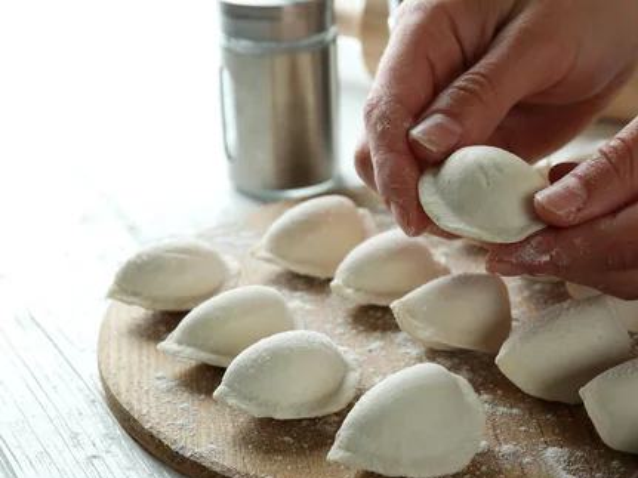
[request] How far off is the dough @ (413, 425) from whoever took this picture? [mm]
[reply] 508 mm.
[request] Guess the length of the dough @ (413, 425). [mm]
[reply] 48 mm.
